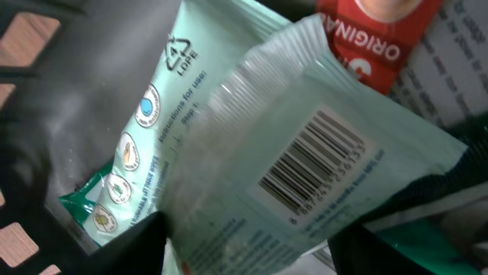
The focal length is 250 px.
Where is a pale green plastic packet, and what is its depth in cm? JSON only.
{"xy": [303, 149], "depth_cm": 7.0}
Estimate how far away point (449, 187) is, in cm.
7.9
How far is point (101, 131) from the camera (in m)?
0.120
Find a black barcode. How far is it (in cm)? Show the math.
Position in the image: (322, 156)
Endpoints: (282, 205), (348, 126)
Apparent span = sqrt((348 - 282)^2 + (205 - 126)^2) = 103 px
True span ≈ 3.0 cm
Distance = focal length * true span / apparent span = 250 * 3.0 / 103 = 7.3 cm
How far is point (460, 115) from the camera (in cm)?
7.3
